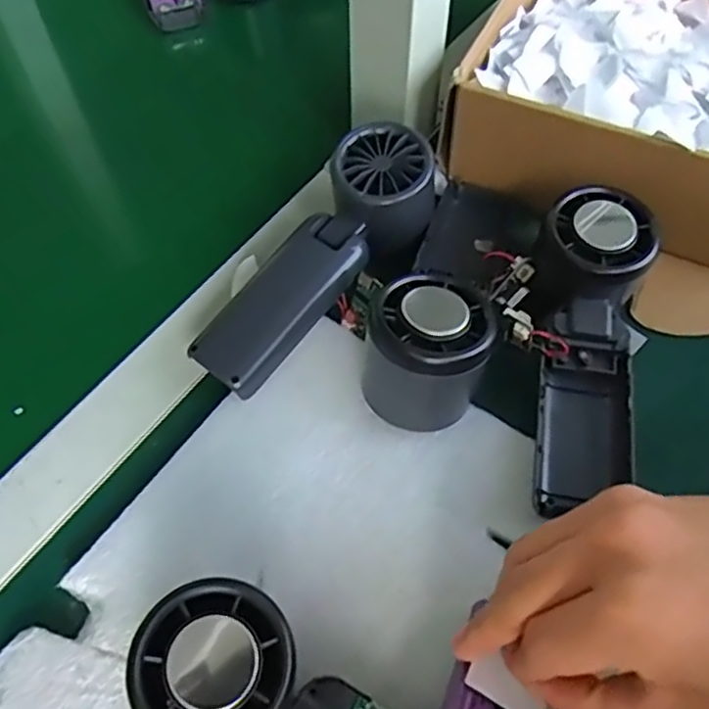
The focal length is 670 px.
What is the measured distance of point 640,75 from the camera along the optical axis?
0.375 m

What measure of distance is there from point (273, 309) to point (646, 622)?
0.219 meters

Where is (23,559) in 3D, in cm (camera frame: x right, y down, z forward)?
(-14.9, 9.2, 30.3)

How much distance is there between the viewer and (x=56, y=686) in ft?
0.881

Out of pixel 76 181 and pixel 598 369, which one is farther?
pixel 76 181

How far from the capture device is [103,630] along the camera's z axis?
0.917 feet

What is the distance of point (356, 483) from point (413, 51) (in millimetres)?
227

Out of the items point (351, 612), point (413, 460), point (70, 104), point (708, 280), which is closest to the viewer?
point (351, 612)

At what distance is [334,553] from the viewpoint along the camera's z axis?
0.298 metres

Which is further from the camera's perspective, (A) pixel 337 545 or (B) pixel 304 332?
(B) pixel 304 332

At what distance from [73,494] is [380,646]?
0.529 ft

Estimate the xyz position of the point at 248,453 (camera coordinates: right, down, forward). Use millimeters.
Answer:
(-50, 47, 319)

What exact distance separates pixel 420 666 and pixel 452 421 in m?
0.110

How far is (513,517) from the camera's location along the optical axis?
0.305m

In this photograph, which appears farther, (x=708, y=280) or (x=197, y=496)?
(x=708, y=280)

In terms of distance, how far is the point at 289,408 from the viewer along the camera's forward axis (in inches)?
12.98

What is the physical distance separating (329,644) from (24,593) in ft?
0.442

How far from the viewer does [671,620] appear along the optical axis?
0.183 metres

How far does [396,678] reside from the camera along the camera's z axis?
0.266m

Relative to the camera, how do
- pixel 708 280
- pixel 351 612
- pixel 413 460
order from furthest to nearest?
pixel 708 280, pixel 413 460, pixel 351 612

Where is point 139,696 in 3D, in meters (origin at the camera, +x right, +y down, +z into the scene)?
(-0.070, 0.111, 0.218)

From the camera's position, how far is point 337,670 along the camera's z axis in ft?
0.883

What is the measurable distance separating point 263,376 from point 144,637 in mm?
138
